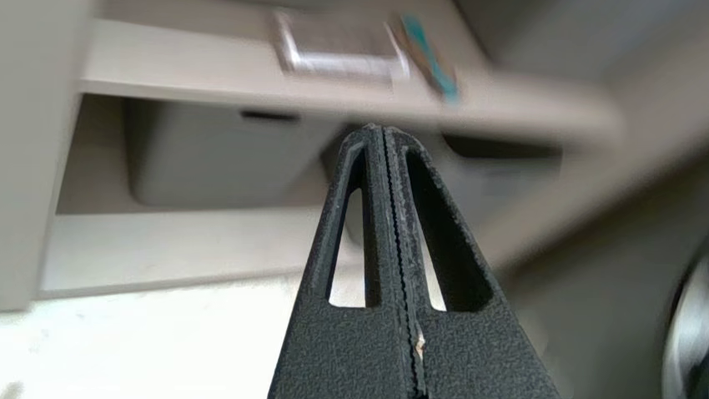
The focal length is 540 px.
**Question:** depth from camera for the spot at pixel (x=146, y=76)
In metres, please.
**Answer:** 0.448

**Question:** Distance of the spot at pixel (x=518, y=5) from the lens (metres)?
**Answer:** 0.626

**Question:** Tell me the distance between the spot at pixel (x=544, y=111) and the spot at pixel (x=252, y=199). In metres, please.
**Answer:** 0.451

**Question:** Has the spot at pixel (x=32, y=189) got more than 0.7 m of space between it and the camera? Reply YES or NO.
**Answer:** NO

